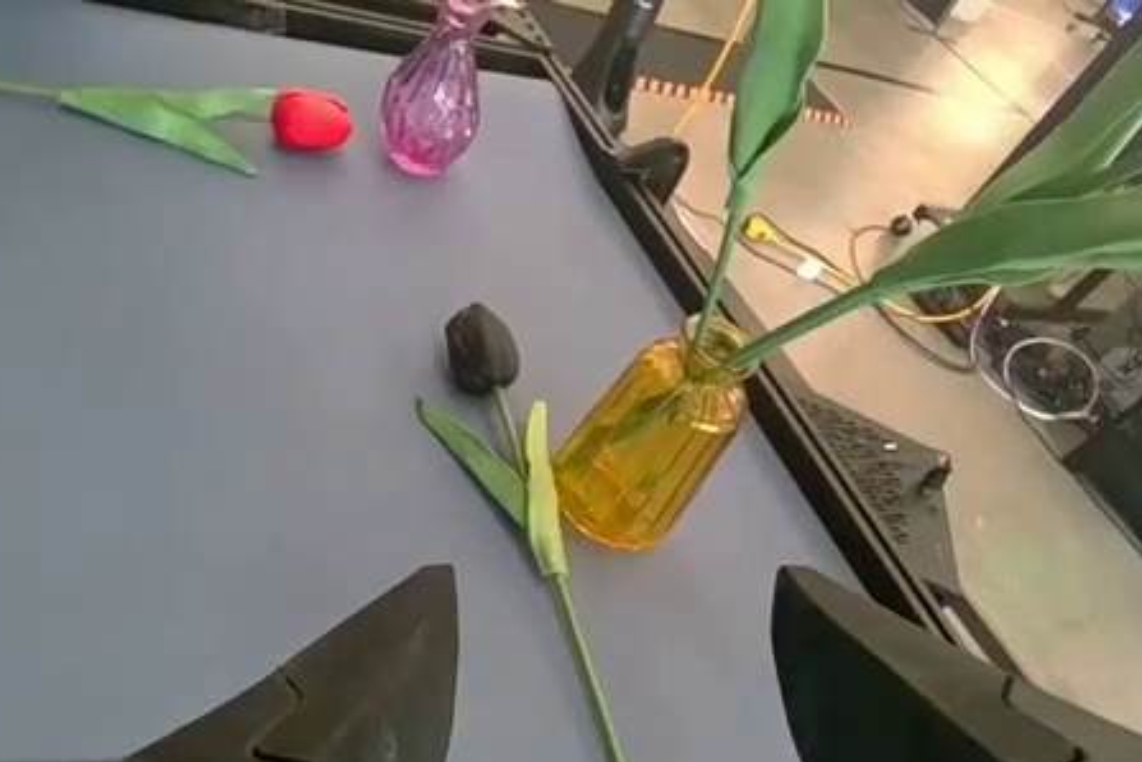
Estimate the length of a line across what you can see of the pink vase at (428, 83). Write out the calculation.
Real size ≈ 5.3 cm
Edges: (390, 77), (478, 92)
Size in the image = √((478 − 390)² + (92 − 77)²) = 89 px
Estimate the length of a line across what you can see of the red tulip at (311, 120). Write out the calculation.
Real size ≈ 4.7 cm
Edges: (269, 120), (351, 120)
Size in the image = 351 − 269 = 82 px
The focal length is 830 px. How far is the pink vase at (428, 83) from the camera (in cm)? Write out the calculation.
Depth = focal length × real size ÷ size in the image = 830 × 5.3 ÷ 89 = 49.4 cm
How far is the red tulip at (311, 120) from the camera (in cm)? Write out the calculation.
Depth = focal length × real size ÷ size in the image = 830 × 4.7 ÷ 82 = 47.6 cm
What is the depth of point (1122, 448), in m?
2.46
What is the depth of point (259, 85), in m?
0.53
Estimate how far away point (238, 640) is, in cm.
30.0
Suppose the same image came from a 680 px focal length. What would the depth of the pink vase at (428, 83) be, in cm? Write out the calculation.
Depth = focal length × real size ÷ size in the image = 680 × 5.3 ÷ 89 = 40.5 cm
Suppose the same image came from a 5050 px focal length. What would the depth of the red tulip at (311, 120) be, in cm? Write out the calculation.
Depth = focal length × real size ÷ size in the image = 5050 × 4.7 ÷ 82 = 289.5 cm
